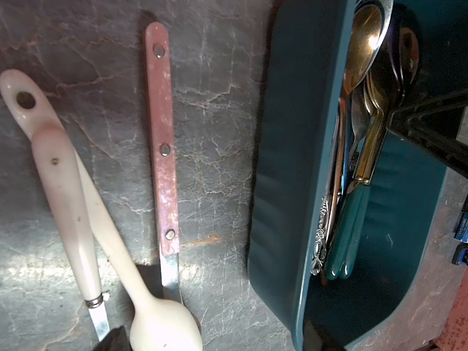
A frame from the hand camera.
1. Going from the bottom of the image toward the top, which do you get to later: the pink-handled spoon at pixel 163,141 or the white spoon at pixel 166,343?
The pink-handled spoon
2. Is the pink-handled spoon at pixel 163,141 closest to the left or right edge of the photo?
Left
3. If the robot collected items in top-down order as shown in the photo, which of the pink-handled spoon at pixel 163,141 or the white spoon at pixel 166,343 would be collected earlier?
The pink-handled spoon
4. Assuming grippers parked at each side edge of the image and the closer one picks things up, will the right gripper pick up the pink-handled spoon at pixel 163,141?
No
